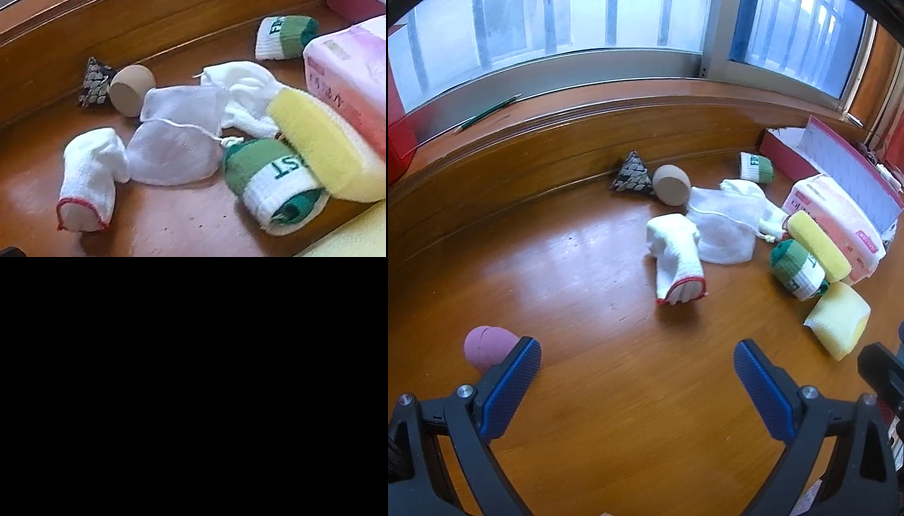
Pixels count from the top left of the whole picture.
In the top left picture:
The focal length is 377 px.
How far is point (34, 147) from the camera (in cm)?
32.0
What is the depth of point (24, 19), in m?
0.305
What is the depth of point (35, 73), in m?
0.330
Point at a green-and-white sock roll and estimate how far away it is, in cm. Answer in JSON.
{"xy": [277, 184], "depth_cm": 20.6}
